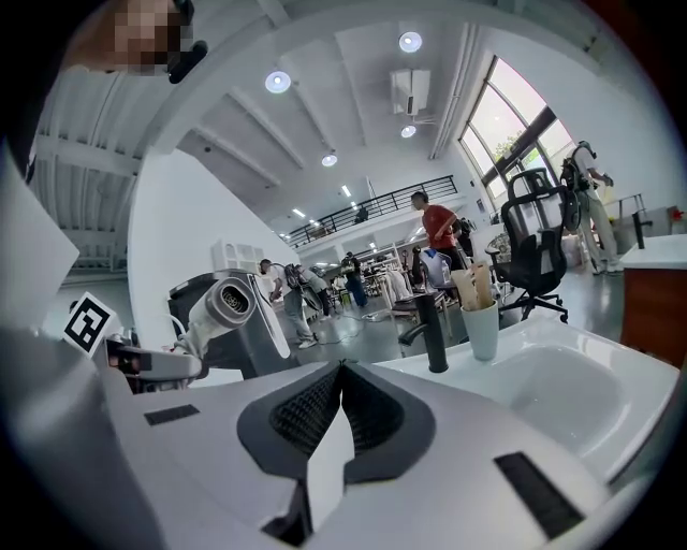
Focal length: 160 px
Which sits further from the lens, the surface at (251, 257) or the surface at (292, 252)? The surface at (292, 252).
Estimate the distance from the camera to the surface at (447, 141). Around 4.4 m.
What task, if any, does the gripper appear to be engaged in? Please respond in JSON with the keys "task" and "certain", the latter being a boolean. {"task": "The gripper is beside a washbasin, possibly for a task there, but the exact task is unclear", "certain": false}
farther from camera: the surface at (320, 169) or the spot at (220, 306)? The surface at (320, 169).
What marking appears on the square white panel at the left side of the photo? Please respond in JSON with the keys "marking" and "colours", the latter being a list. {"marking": "a blocky square pattern resembling a fiducial marker", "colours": ["black", "white"]}
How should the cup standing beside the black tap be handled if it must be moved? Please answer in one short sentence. Grasp the cup gently around its sides and keep it upright so that the items inside do not fall out.
